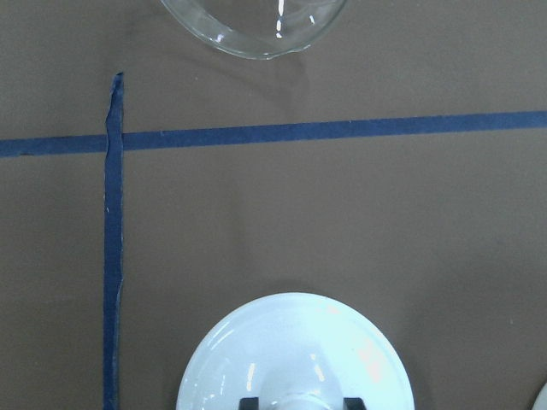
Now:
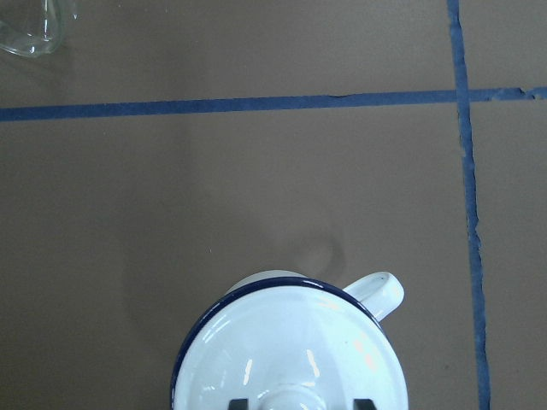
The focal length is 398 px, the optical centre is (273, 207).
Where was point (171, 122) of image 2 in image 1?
[439, 144]
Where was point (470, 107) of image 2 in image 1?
out of view
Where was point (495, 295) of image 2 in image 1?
out of view
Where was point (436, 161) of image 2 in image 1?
out of view
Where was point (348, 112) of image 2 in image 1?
out of view
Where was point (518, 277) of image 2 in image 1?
out of view
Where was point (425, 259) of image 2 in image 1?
out of view
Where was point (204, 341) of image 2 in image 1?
out of view
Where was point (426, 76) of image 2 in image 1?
out of view
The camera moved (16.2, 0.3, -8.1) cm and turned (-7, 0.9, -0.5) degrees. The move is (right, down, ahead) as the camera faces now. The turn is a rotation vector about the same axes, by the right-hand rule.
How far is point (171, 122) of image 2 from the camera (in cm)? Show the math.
Same point in image 1: (439, 144)
Lens distortion: small
Without the rotation = (439, 144) rotated by (7, -0.9, 0.5) degrees = (437, 95)
Parallax in x = 437 - 171 = 266 px
Pixels from centre = 437 - 273 = 164 px
Depth = (focal length * move right - pixels from centre * move ahead) / parallax = (398 * 16.2 - 164 * (-8.1)) / 266 = (6447.6 - (-1328.4)) / 266 = 7776 / 266 = 29.2 cm
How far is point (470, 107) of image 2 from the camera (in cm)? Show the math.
Same point in image 1: out of view, so can't triangulate
Estimated depth ~ 30.3 cm
